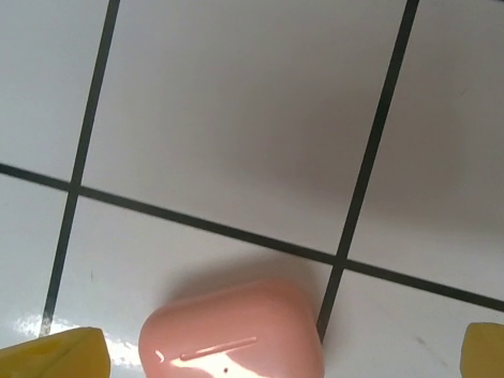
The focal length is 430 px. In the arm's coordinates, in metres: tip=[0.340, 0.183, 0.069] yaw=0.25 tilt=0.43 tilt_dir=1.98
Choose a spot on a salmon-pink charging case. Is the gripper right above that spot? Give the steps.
Salmon-pink charging case: at (230, 355)
Where the gripper would land: (292, 288)
Gap right in the picture ≈ -0.020 m
Gap up in the picture ≈ -0.021 m
Picture right, in the arm's axes = (cos(yaw), sin(yaw)) = (cos(0.25), sin(0.25)) = (0.969, 0.247)
Picture up, in the arm's axes = (-sin(yaw), cos(yaw)) = (-0.247, 0.969)
Move = gap right * picture right + gap up * picture up = -0.020 * (0.969, 0.247) + (-0.021) * (-0.247, 0.969) = (-0.014, -0.025) m
Target = tip + move = (0.340, 0.183) + (-0.014, -0.025) = (0.326, 0.158) m
Length of the move = sqrt((-0.014)^2 + (-0.025)^2) = 0.029 m
Lined up (within 0.02 m)? 0.029 >= 0.02, so no
